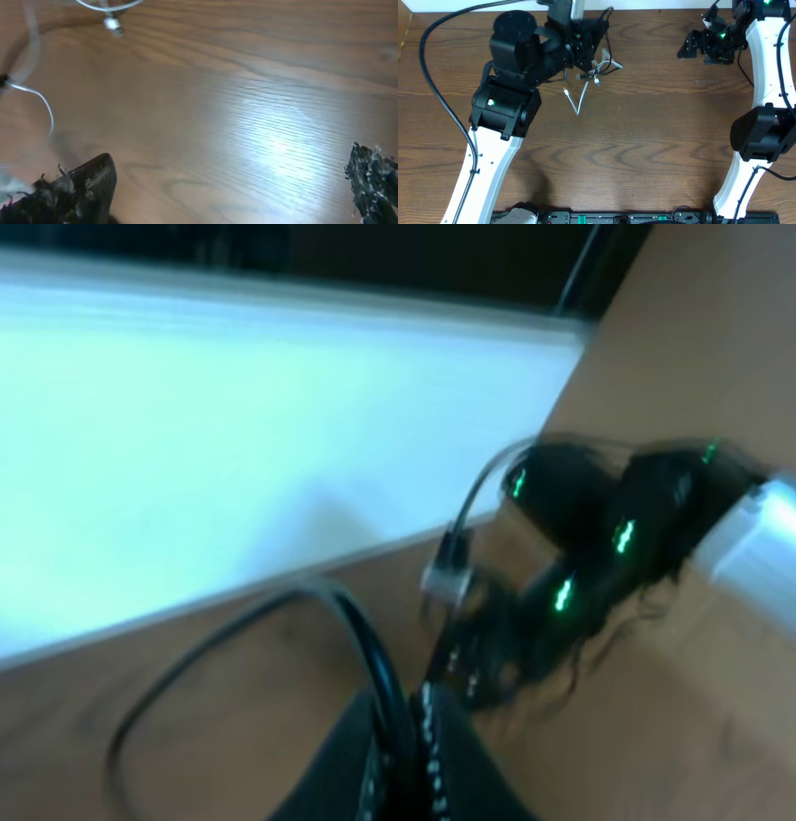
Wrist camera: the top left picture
Before approaching the plug at (111, 25), the arm must first move 6.7 inches to the left and 0.2 inches up.
The along-axis distance from the fingertips to the plug at (111, 25) works out to 11.5 inches.
